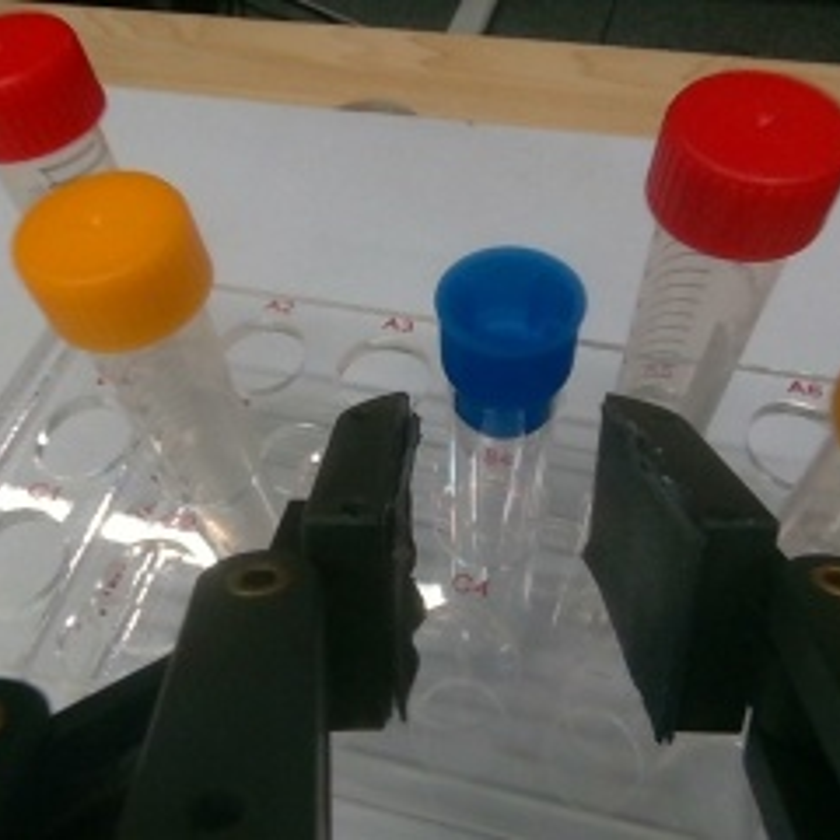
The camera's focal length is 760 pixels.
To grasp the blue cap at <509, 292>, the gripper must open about 1.4cm.
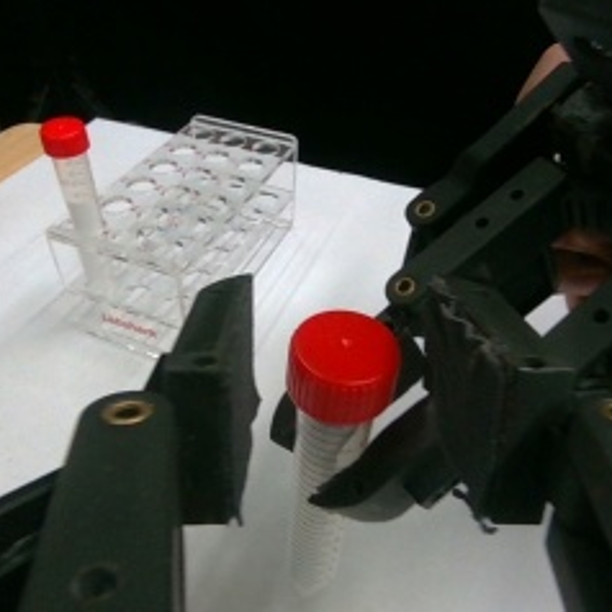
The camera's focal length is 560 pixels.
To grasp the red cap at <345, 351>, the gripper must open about 1.9cm.
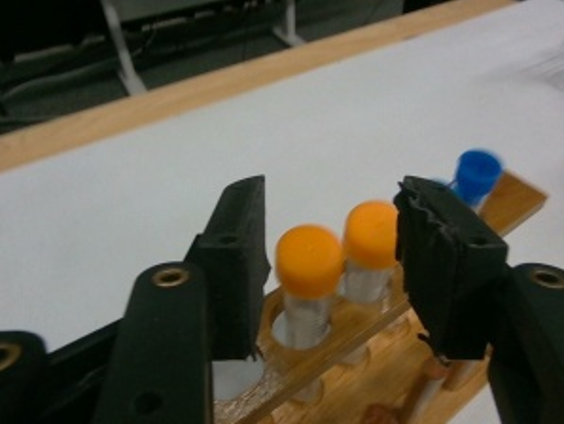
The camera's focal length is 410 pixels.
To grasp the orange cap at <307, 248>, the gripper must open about 2.0cm.
